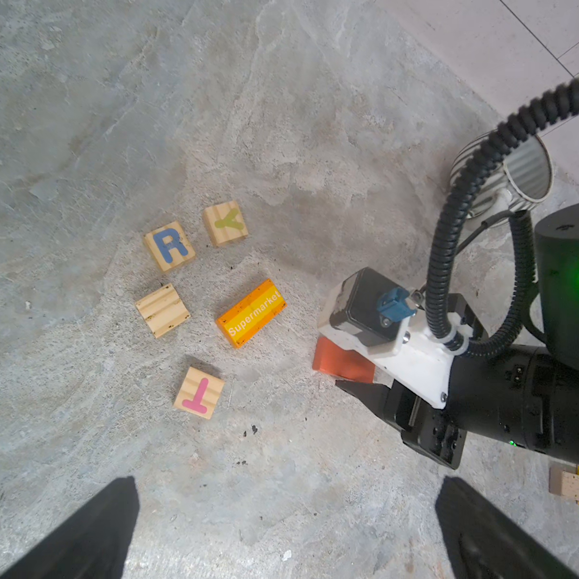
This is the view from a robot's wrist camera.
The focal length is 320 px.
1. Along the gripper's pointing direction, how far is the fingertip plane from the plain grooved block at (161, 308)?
161 millimeters
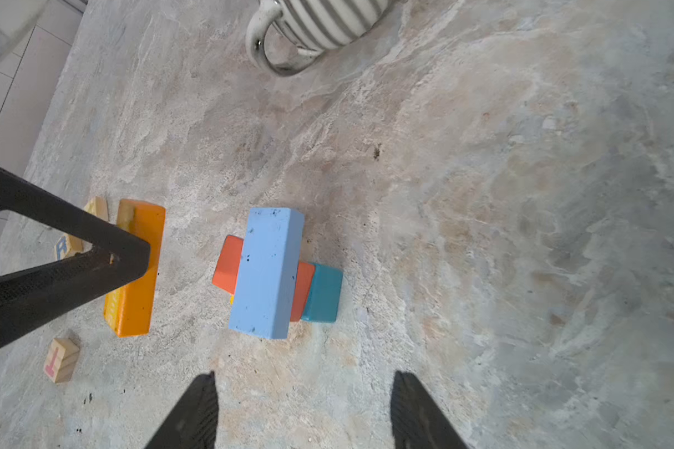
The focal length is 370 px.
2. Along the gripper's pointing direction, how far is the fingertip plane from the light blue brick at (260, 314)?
75 millimeters
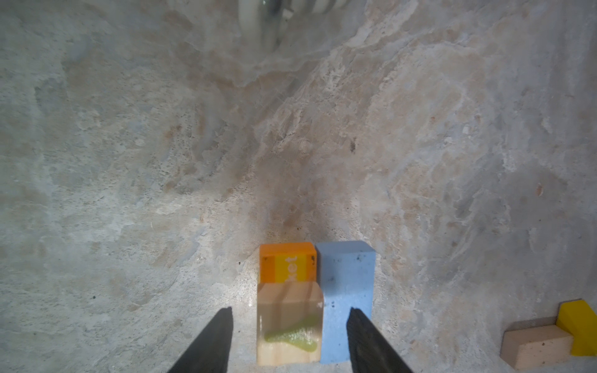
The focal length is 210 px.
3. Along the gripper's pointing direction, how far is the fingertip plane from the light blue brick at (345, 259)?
20 millimeters
